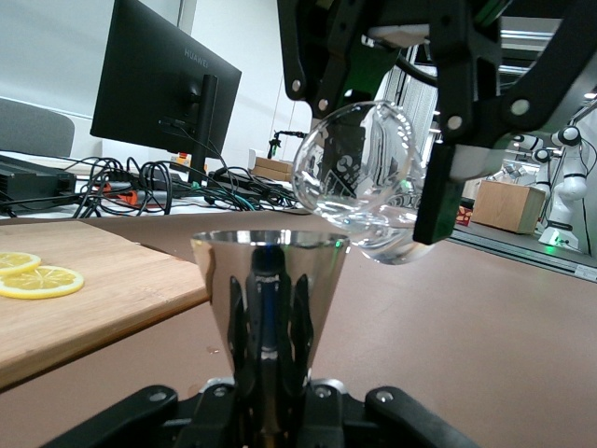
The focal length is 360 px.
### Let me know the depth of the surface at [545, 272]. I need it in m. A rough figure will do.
1.08 m.

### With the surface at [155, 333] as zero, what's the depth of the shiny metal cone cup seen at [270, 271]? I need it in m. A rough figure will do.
-0.20 m.

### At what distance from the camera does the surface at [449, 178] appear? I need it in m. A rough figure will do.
0.17 m.

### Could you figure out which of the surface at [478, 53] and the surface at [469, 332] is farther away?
The surface at [469, 332].

